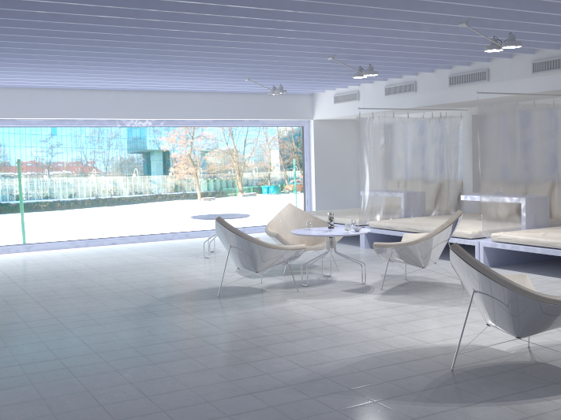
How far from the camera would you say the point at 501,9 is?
6166 mm

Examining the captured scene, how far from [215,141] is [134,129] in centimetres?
166

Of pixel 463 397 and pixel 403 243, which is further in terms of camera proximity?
pixel 403 243

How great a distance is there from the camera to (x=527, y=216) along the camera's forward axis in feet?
27.3

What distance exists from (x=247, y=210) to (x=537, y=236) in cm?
748

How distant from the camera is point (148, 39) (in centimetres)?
675

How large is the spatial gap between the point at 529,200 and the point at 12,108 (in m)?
7.23

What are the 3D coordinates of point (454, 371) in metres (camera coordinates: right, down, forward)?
(1.03, 0.95, 4.17)

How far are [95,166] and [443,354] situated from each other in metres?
9.31

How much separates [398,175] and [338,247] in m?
1.36

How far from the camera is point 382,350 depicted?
4.66 meters

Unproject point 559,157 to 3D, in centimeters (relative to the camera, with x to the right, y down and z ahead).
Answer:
(338, -64, 858)

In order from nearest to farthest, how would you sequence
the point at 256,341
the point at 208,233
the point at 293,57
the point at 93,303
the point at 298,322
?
the point at 256,341 < the point at 298,322 < the point at 93,303 < the point at 293,57 < the point at 208,233

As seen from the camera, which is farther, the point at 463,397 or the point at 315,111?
the point at 315,111

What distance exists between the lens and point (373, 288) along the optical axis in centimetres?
685

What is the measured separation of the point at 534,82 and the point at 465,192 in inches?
110

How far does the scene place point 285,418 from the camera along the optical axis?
3460 millimetres

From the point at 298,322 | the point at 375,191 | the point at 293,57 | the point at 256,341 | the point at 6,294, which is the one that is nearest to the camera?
the point at 256,341

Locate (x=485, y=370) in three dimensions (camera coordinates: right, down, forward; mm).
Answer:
(1206, 947, 4172)

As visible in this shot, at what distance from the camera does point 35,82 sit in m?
9.91

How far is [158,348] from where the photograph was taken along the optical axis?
189 inches

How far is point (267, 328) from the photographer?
5310 millimetres

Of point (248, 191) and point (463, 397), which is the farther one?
point (248, 191)
